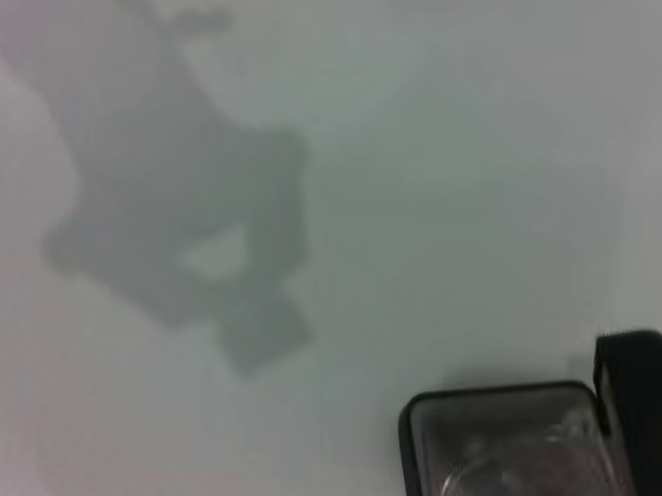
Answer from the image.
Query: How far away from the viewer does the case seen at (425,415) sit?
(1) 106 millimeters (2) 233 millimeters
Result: (2) 233 millimeters
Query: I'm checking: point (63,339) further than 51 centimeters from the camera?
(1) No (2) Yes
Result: (1) No
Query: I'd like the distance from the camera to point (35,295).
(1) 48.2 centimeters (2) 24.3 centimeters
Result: (2) 24.3 centimeters
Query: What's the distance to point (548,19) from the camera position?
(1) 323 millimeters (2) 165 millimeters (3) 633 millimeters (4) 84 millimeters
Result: (1) 323 millimeters
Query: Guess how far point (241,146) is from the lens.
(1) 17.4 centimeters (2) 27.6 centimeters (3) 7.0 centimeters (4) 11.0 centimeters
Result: (2) 27.6 centimeters
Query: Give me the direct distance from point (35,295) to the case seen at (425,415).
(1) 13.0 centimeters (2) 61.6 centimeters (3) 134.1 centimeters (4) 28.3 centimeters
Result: (1) 13.0 centimeters
